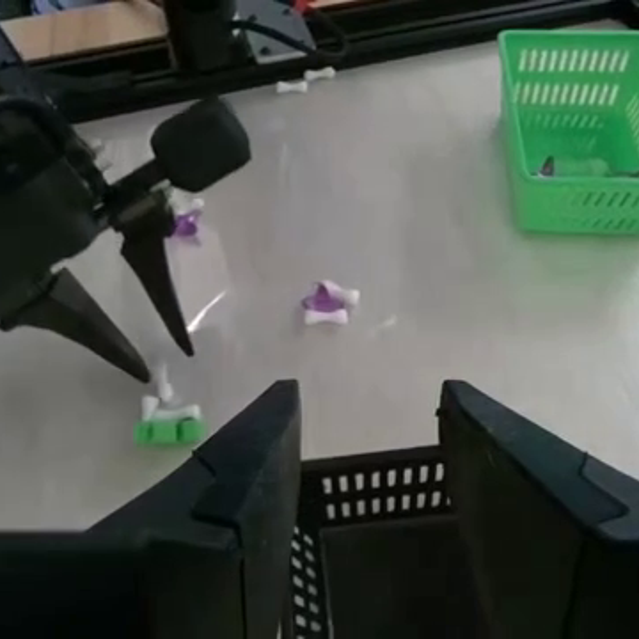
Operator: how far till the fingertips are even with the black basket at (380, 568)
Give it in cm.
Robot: 11 centimeters
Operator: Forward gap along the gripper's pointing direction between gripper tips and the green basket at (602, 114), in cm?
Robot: 35 centimeters
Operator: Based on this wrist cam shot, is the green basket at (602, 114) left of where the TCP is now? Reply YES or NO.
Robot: NO
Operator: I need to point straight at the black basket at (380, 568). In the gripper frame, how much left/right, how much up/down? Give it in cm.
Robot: 1 centimeter to the right, then 14 centimeters down
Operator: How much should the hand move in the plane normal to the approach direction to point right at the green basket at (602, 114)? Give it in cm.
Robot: 19 centimeters to the right, then 4 centimeters up
